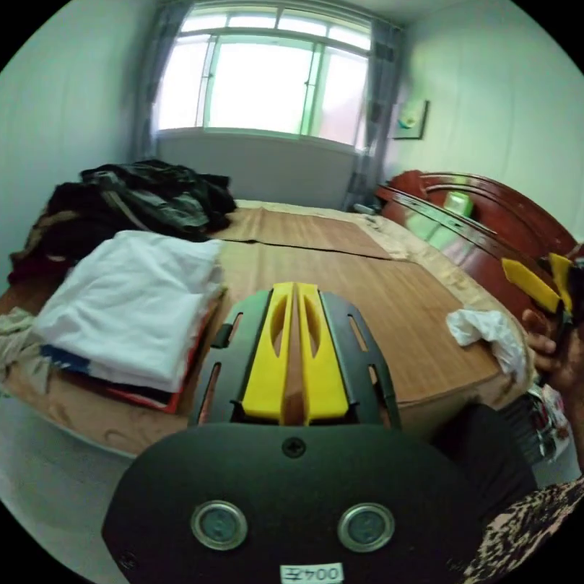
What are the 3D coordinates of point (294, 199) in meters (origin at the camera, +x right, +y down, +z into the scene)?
(0.033, -1.105, 2.285)

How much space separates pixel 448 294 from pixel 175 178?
1.373 meters

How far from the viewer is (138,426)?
23.3cm

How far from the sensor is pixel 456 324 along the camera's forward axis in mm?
567

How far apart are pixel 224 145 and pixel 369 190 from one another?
5.903 ft

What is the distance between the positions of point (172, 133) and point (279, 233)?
6.960 ft

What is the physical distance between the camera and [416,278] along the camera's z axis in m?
0.876

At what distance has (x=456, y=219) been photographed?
0.999 m

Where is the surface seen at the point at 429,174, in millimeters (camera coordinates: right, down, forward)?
(1207, -1025, 1350)

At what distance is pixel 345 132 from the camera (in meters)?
1.989

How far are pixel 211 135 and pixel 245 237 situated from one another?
6.149 ft

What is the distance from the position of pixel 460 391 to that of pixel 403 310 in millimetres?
326

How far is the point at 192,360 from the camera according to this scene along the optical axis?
1.205 feet

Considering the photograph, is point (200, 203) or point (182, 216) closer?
point (182, 216)

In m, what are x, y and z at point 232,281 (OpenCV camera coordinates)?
(-0.185, -0.031, 0.617)

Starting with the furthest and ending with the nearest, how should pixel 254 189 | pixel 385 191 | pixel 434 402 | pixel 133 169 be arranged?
pixel 254 189
pixel 385 191
pixel 133 169
pixel 434 402

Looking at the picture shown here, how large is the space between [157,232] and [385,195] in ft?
6.585

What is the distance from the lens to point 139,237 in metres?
0.403

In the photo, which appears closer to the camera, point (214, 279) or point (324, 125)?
point (214, 279)

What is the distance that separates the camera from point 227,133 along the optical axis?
5.882 feet

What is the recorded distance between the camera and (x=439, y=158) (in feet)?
4.134

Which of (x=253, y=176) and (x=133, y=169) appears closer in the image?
(x=133, y=169)

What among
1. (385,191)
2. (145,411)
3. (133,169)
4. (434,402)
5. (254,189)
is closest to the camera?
(145,411)
